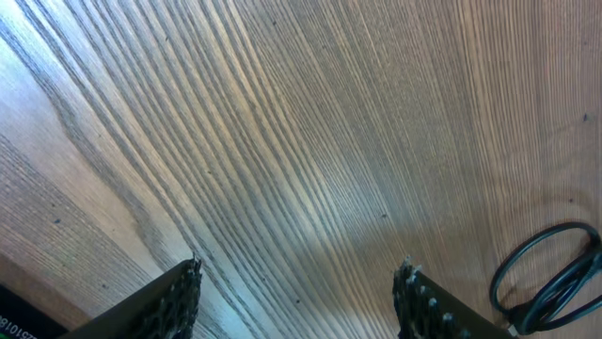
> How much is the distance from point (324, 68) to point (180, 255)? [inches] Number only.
6.7
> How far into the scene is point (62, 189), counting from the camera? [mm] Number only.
191
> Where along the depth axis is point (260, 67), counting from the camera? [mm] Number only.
181
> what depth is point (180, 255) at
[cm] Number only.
22.9
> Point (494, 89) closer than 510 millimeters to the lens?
yes
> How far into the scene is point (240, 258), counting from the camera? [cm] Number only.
24.0
